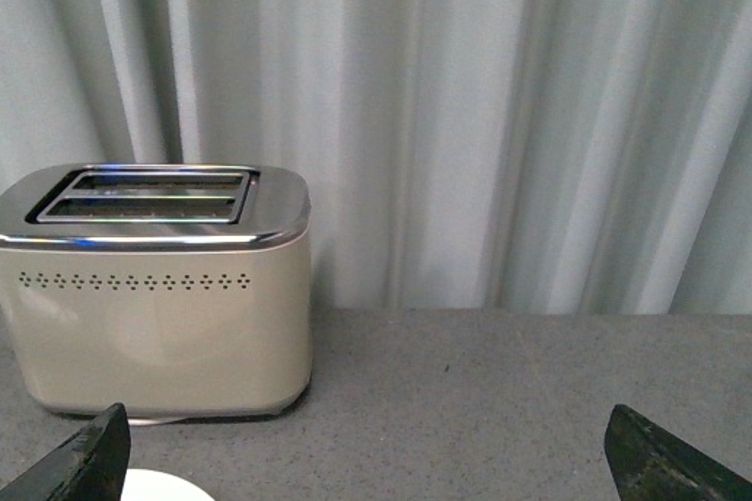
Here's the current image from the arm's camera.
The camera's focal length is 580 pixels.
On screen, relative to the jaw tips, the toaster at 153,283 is higher.
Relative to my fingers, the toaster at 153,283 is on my left.
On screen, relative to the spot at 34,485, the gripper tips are higher.
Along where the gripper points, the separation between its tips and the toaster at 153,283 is 0.29 metres.
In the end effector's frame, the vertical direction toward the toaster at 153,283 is down.
